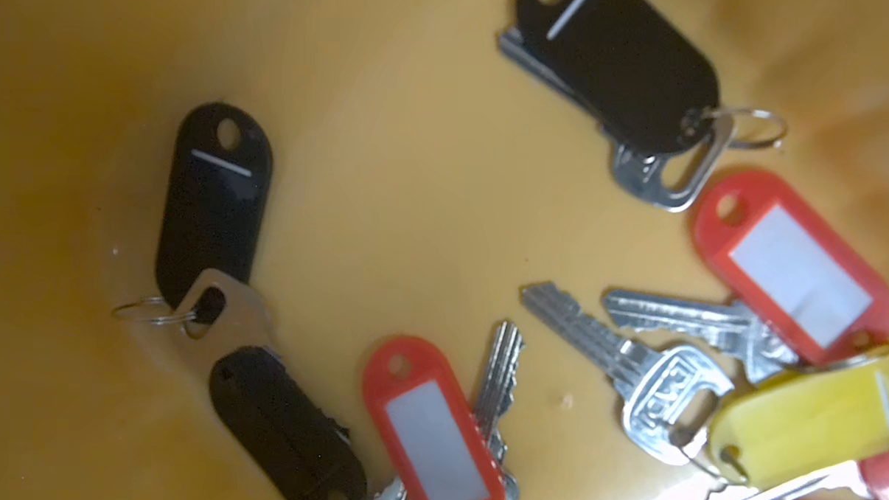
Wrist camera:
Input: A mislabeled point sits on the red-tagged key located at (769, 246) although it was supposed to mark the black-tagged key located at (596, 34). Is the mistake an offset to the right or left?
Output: right
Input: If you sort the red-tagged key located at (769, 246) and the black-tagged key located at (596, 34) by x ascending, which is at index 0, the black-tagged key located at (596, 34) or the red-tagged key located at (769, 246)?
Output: the black-tagged key
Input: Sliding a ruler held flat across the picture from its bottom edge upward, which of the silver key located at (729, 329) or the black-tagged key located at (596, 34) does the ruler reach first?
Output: the silver key
